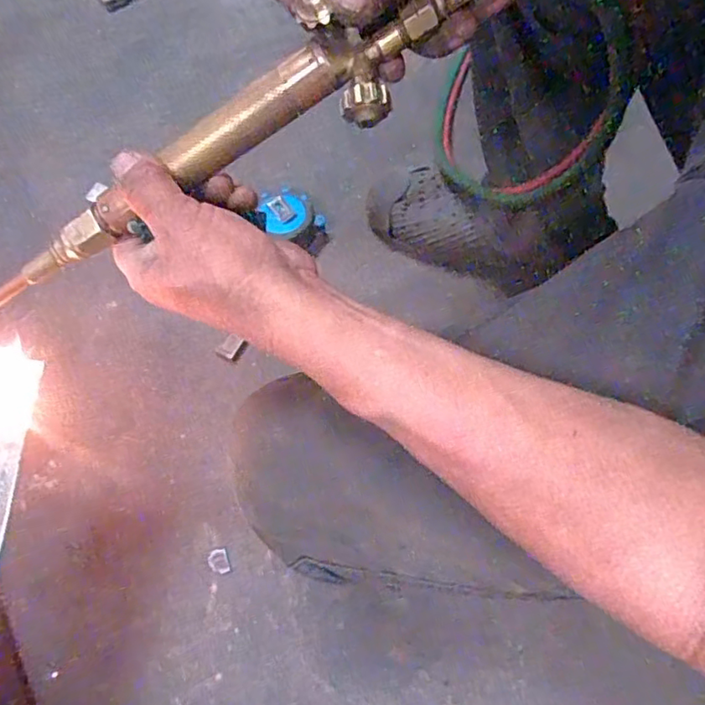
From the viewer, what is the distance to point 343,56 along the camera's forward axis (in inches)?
11.67

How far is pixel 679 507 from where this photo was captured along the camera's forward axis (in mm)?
248

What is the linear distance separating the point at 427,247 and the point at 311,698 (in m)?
0.495

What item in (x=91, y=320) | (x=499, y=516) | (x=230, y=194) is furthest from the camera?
(x=91, y=320)

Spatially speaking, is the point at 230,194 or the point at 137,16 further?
the point at 137,16

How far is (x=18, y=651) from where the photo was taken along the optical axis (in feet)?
1.787

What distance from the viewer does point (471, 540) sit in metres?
0.323

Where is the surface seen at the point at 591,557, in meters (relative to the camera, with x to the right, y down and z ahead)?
(0.103, 0.089, 0.252)

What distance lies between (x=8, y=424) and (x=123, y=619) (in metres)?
0.259

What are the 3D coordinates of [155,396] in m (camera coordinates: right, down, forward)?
(-0.229, 0.052, 0.654)

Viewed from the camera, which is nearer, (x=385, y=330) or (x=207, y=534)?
(x=385, y=330)

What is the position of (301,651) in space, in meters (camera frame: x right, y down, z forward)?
(-0.050, 0.289, 0.547)

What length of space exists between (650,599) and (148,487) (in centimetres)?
50.8

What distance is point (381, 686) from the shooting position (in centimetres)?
54.5

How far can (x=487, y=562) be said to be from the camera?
326mm

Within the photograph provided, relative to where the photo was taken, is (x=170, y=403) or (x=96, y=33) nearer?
(x=170, y=403)

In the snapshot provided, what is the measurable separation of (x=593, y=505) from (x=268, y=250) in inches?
7.63

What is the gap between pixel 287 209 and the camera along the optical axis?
69.0cm

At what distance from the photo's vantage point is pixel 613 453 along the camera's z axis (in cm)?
25.8

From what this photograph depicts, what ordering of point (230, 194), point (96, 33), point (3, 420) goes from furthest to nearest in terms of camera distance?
point (96, 33) > point (3, 420) > point (230, 194)

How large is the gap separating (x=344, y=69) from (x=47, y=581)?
1.838 ft

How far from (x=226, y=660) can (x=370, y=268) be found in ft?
1.503

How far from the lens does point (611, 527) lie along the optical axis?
0.248 meters
